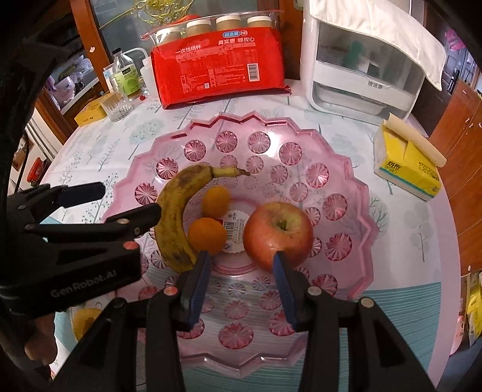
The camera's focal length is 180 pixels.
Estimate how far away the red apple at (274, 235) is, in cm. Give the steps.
Actual size ≈ 6.2 cm
Edges: (242, 241), (312, 229)
Apparent size = √((312 - 242)² + (241 - 229)²) = 71 px
Depth = focal length × actual size / apparent size = 180 × 6.2 / 71 = 15.7 cm
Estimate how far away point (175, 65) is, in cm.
27.9
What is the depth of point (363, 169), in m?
0.25
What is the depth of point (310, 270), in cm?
16.1
